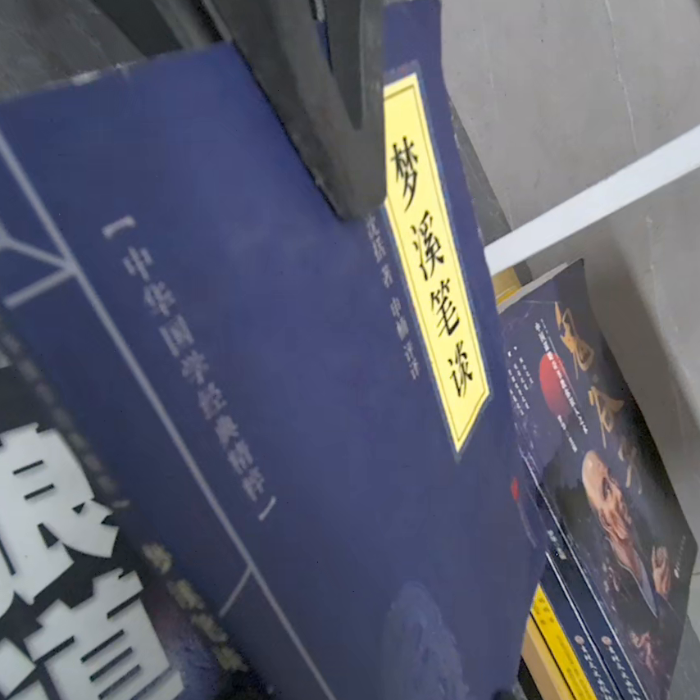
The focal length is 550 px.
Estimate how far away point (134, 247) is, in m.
0.063
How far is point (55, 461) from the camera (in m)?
0.172
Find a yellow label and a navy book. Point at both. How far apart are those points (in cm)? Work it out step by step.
Yellow label: at (415, 199), depth: about 14.7 cm
Navy book: at (585, 438), depth: about 30.6 cm
Offset in the image plane: about 12.8 cm
Depth offset = 30.6 - 14.7 = 15.9 cm
Total distance = sqrt(offset in the image plane^2 + depth offset^2) = sqrt(12.8^2 + 15.9^2) = 20.4 cm
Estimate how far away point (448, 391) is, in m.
0.155
